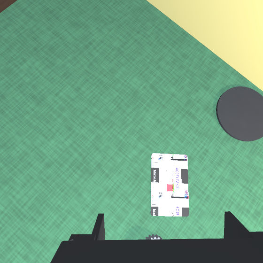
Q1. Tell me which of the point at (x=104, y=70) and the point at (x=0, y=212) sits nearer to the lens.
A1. the point at (x=0, y=212)

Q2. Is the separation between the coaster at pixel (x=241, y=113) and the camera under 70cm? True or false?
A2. true

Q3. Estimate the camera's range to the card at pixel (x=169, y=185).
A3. 28.9cm

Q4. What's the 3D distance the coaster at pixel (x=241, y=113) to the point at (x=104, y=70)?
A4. 22.8cm

